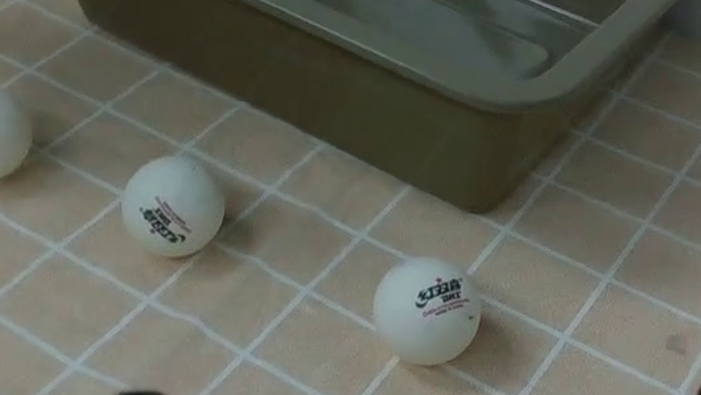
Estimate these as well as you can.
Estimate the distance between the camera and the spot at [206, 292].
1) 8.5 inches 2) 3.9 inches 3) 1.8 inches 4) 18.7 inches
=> 4)
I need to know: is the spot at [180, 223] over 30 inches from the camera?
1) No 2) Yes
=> 1)
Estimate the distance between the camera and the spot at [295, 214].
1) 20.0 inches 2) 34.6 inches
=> 1)
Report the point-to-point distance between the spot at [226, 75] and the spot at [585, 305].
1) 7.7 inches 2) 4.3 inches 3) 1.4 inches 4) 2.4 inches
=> 1)
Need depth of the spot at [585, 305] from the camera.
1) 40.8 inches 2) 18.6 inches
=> 2)
